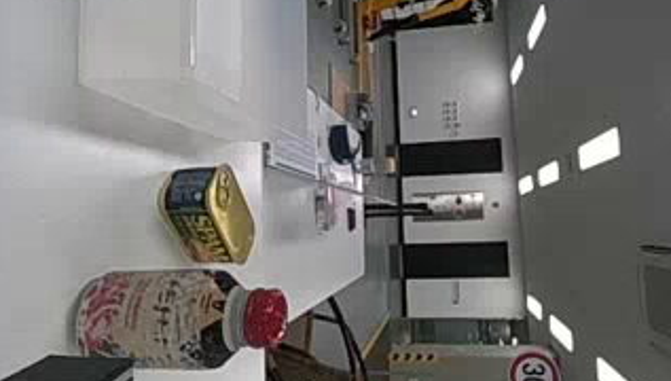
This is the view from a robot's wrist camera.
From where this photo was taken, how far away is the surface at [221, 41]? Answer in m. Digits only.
0.538
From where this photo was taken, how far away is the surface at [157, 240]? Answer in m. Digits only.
0.407
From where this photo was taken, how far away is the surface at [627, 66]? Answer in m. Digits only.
3.684
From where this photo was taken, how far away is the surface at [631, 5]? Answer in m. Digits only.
3.551
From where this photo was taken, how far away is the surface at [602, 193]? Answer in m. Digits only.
4.356
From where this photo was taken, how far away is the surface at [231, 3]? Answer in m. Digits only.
0.563
